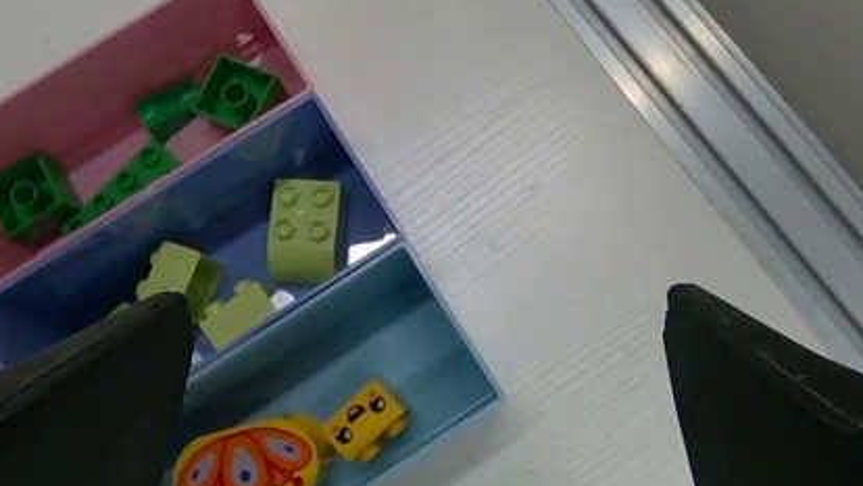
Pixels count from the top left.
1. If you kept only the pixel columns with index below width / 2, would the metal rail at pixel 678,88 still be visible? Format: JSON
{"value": "no"}
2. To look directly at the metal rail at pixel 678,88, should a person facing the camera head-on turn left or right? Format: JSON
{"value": "left"}
